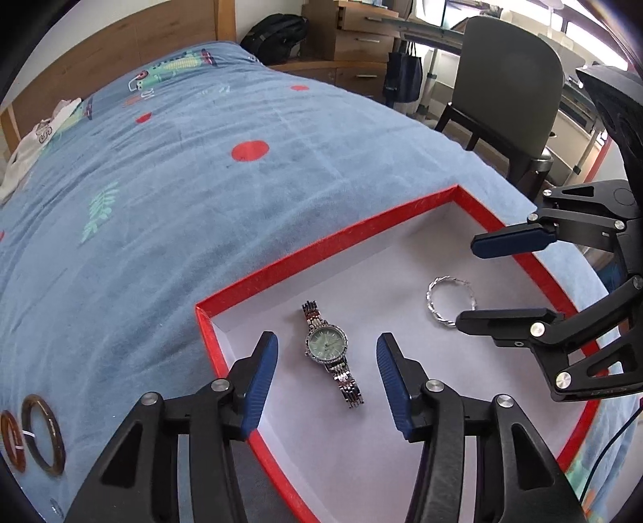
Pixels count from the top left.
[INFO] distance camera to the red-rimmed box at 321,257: 144 millimetres.
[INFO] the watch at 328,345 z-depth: 133 millimetres.
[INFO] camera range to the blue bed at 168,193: 204 millimetres.
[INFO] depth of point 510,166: 616 millimetres.
